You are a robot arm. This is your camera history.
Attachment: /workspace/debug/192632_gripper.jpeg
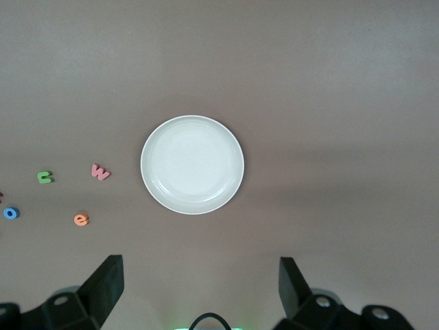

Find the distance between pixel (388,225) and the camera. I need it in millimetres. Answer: 578
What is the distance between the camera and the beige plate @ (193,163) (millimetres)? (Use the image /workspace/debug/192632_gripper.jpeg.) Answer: 527
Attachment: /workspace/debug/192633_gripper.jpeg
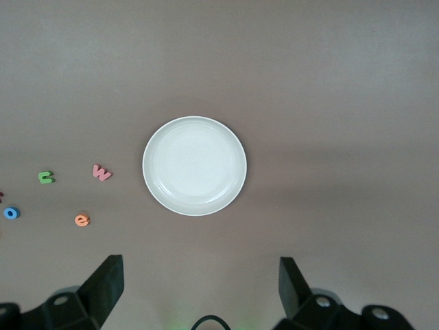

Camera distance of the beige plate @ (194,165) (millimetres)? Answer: 524
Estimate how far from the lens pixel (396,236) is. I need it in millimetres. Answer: 580
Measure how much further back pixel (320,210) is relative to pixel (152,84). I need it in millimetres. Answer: 74
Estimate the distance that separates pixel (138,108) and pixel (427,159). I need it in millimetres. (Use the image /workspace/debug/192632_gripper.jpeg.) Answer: 590
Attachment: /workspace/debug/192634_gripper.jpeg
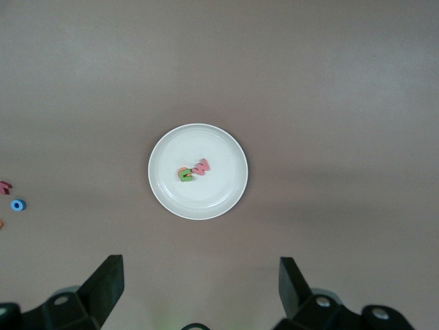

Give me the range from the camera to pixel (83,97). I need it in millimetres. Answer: 516
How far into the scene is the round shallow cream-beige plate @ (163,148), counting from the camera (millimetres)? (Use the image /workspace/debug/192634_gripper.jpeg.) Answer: 526
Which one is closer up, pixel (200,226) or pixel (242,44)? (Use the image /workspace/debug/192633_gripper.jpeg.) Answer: pixel (242,44)
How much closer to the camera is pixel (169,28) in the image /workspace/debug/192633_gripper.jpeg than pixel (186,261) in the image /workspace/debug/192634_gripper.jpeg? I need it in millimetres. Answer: 138
